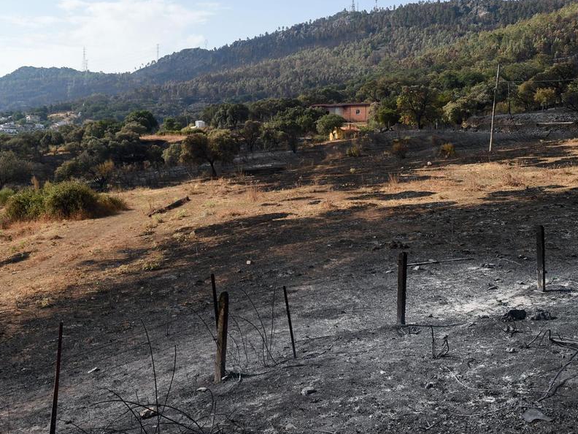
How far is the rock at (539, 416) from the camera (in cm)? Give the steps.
Edge pixels: (523, 419), (551, 417)
True size ≈ 31.5 cm
Apparent size = √((551 − 523)² + (419 − 417)²) = 28 px
Focal length ≈ 500 px
Depth = focal length × true size / apparent size = 500 × 31.5 / 28 = 562.5 cm
